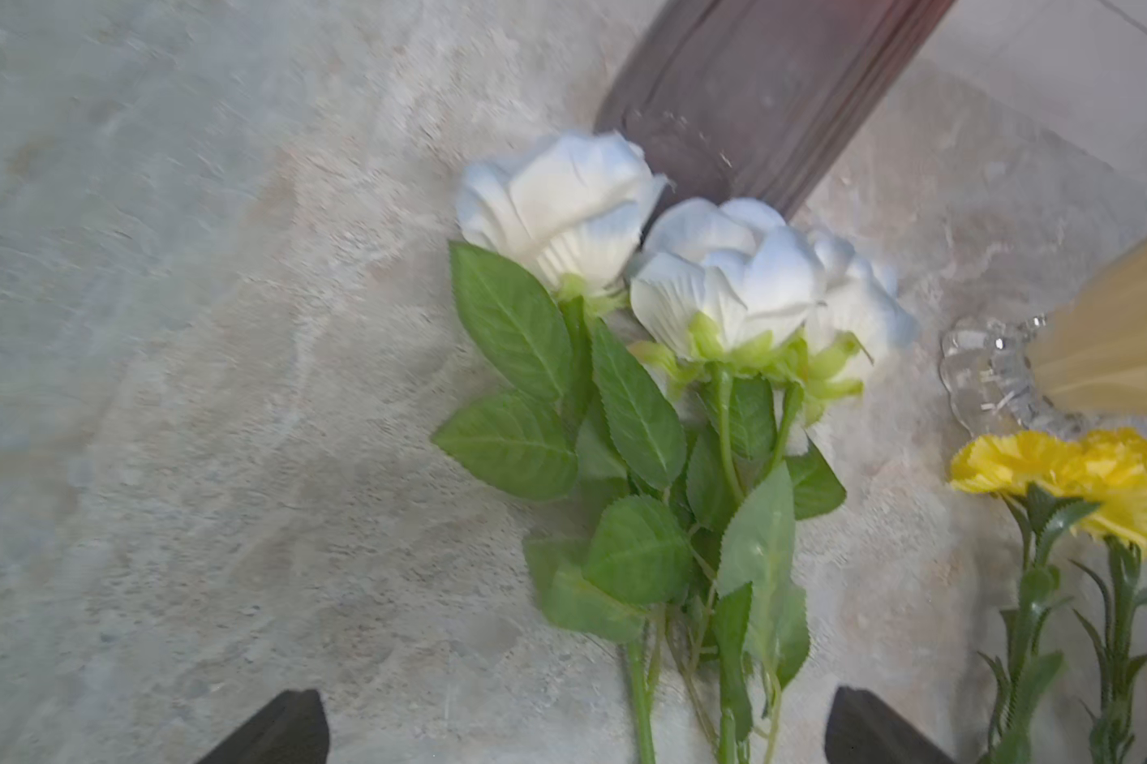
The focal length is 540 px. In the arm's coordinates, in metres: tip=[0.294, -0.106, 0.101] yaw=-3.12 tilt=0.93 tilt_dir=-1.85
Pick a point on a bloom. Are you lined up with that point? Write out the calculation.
Bloom: pixel (554, 208)
Where the gripper would land if lowered vertically: (477, 678)
Offset right in the image ≈ 0.007 m
Offset up in the image ≈ 0.136 m
Image right, in the arm's axes = (cos(yaw), sin(yaw)) = (cos(-3.12), sin(-3.12)) = (-1.000, -0.022)
Image up, in the arm's axes = (-sin(yaw), cos(yaw)) = (0.022, -1.000)
Move = offset right * image right + offset up * image up = 0.007 * (-1.000, -0.022) + 0.136 * (0.022, -1.000) = (-0.004, -0.136) m
New position = tip + move = (0.294, -0.106) + (-0.004, -0.136) = (0.290, -0.242) m
Distance to move = sqrt((-0.004)^2 + (-0.136)^2) = 0.136 m
Lined up (within 0.02 m)? 0.136 >= 0.02, so no
